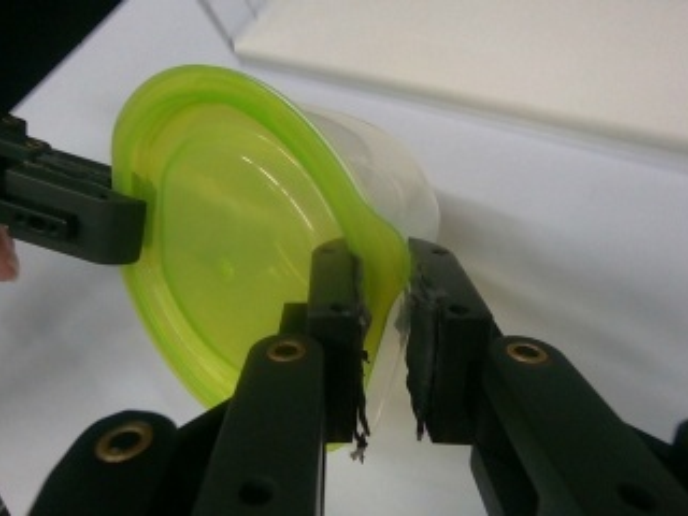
| range the lid at column 220, row 216 to the surface at column 63, row 91 (cm) | 35.9 |
| the lid at column 220, row 216 depth (cm) | 13.2 |
| depth order the surface at column 254, row 188 vs the surface at column 502, row 175 - farther | surface at column 502, row 175 |
| distance between the surface at column 74, row 364 and the surface at column 495, row 233 (cm) | 21.8 |
| measured depth of the surface at column 495, row 233 (cm) | 19.5 |
| straight-line distance the surface at column 502, row 175 to the surface at column 379, row 456 (cm) | 12.8 |
| the surface at column 379, row 456 distance from lens (cm) | 16.8 |
| distance camera to the surface at column 63, row 91 (cm) | 39.5 |
